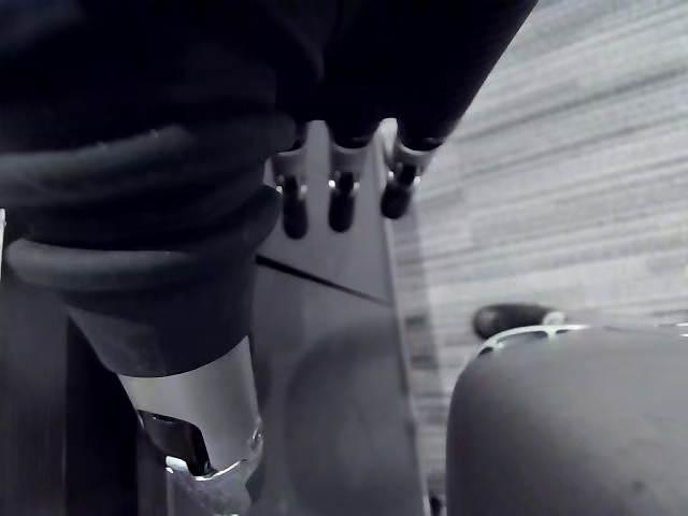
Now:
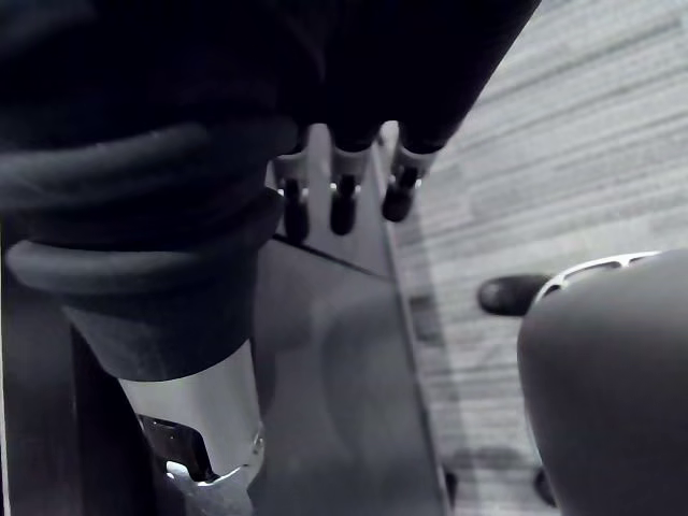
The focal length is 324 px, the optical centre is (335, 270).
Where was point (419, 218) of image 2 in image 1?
[419, 240]
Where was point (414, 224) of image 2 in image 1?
[413, 245]
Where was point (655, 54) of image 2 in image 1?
[662, 97]
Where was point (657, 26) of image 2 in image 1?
[666, 70]
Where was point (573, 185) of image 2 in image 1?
[574, 219]
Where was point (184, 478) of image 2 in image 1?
on the gripper
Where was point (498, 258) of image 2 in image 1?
[495, 285]
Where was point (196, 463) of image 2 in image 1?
on the gripper
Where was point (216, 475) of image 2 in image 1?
on the gripper
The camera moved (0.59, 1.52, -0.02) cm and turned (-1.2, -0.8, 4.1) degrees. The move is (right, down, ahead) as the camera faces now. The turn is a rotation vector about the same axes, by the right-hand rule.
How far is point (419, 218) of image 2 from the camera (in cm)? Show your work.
In image 1: (419, 240)
Lens distortion: small
Without the rotation = (419, 240) rotated by (1.2, 0.8, -4.1) degrees = (421, 227)
Parallax in y = 227 − 218 = 9 px, too small to triangulate
Depth by eye ≈ 61.5 cm
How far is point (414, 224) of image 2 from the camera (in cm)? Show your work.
In image 1: (413, 245)
Lens distortion: small
Without the rotation = (413, 245) rotated by (1.2, 0.8, -4.1) degrees = (416, 232)
Parallax in y = 232 − 224 = 8 px, too small to triangulate
Depth by eye ≈ 61.9 cm
